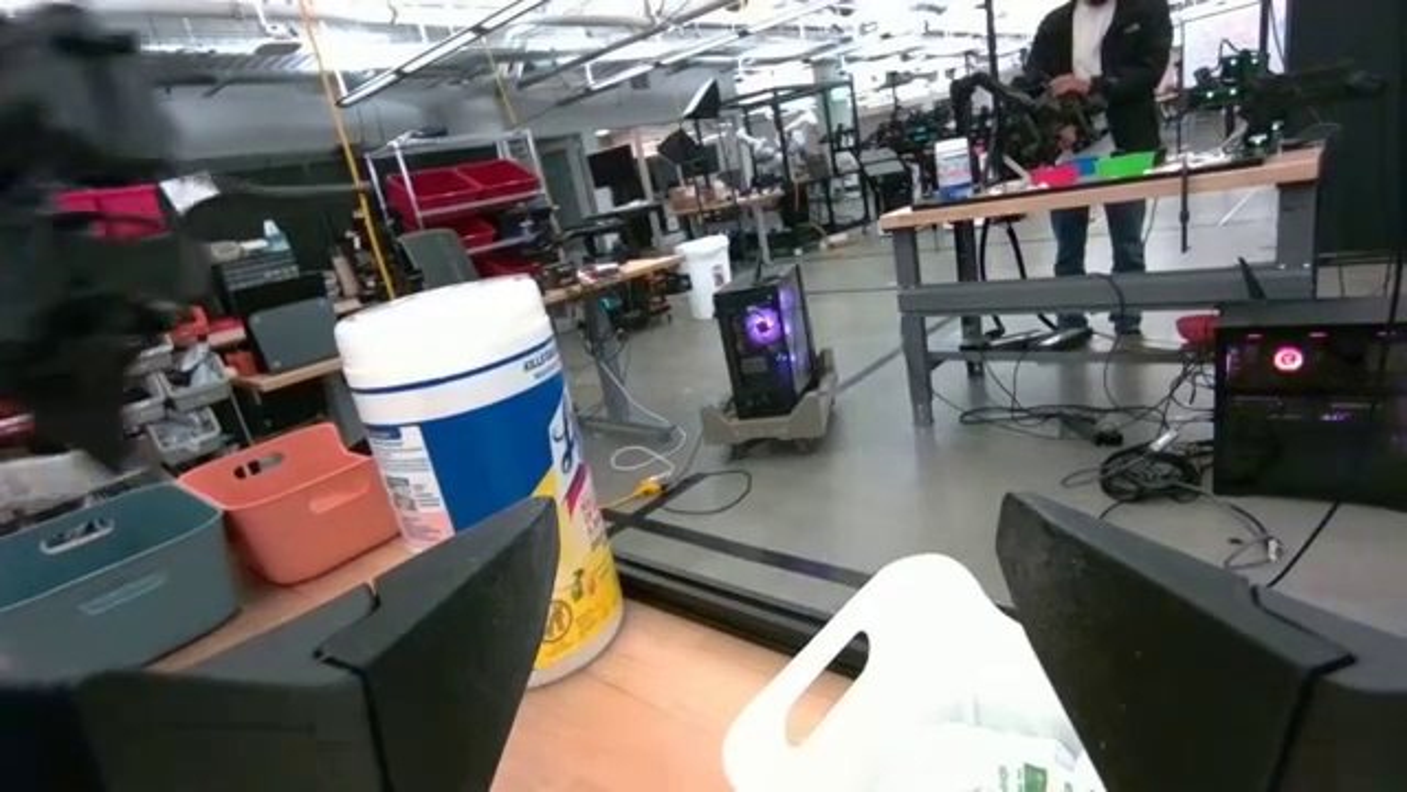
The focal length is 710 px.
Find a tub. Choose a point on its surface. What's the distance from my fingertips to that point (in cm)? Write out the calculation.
Where the fingertips would meet: at (776, 520), depth ~ 10.9 cm
Tub: at (473, 474), depth ~ 33.2 cm
Forward = object depth - fingertip depth = 33.2 - 10.9 = 22.3 cm
Right of the fingertips ~ -12.0 cm
Down from the fingertips ~ 1.6 cm
Total distance = sqrt(forward**2 + right**2 + down**2) = sqrt(22.3**2 + (-12.0)**2 + 1.6**2) = 25.4 cm
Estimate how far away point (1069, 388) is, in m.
2.663
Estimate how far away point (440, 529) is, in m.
0.338
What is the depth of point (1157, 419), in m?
2.279
